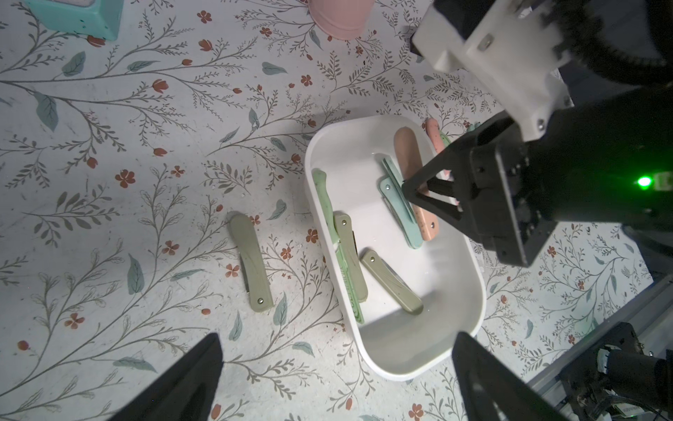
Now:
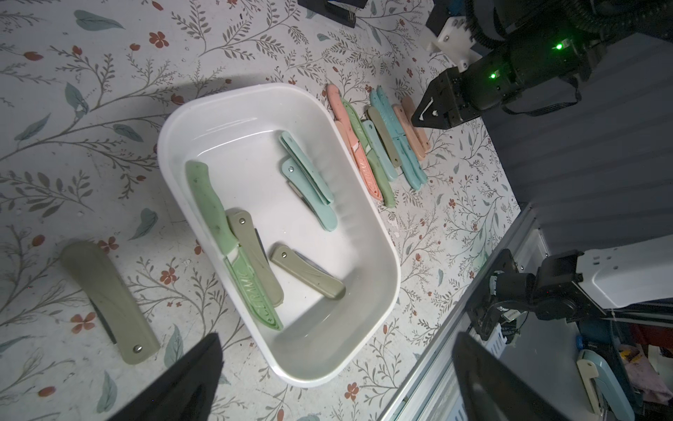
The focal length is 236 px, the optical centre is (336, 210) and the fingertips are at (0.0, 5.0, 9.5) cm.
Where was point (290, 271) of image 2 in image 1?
[375, 275]
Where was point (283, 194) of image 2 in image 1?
[378, 207]
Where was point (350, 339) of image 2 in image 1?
[422, 355]
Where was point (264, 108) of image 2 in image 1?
[375, 134]
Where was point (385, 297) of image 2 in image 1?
[463, 327]
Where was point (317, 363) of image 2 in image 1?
[391, 364]
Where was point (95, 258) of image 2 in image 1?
[247, 227]
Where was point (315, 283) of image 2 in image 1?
[396, 293]
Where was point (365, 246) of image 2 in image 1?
[448, 271]
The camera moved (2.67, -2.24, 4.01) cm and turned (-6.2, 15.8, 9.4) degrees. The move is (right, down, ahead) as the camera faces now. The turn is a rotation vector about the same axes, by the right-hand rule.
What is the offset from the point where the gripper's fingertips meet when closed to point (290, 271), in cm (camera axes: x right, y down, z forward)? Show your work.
Same point in image 1: (375, 275)
Lens distortion: small
Corrected for the turn = (375, 275) rotated by (6.2, -15.8, -9.4) degrees = (317, 246)
Parallax in x = 317 - 290 = 27 px
Pixels from centre = 317 - 336 = -19 px
Depth = (focal length × move right - pixels from centre × move ahead) / parallax = (236 × 2.67 - (-19) × 4.01) / 27 = (630.12 - (-76.19)) / 27 = 706.31 / 27 = 26.2 cm
Right of the camera ≈ -5.1 cm
Down from the camera ≈ 6.4 cm
Offset = (right, down, depth) - fingertips = (-5.1, 6.4, 26.2) - (0.0, 5.0, 9.5) = (-5.1, 1.4, 16.7) cm
Is that point where the fingertips would close? no
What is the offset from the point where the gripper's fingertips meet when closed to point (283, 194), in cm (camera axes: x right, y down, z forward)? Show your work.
Same point in image 1: (378, 207)
Lens distortion: small
Corrected for the turn = (378, 207) rotated by (6.2, -15.8, -9.4) degrees = (310, 180)
Parallax in x = 310 - 283 = 27 px
Pixels from centre = 310 - 336 = -26 px
Depth = (focal length × move right - pixels from centre × move ahead) / parallax = (236 × 2.67 - (-26) × 4.01) / 27 = (630.12 - (-104.26)) / 27 = 734.38 / 27 = 27.2 cm
Right of the camera ≈ -6.0 cm
Down from the camera ≈ -1.7 cm
Offset = (right, down, depth) - fingertips = (-6.0, -1.7, 27.2) - (0.0, 5.0, 9.5) = (-6.0, -6.7, 17.7) cm
Is that point where the fingertips would close? no
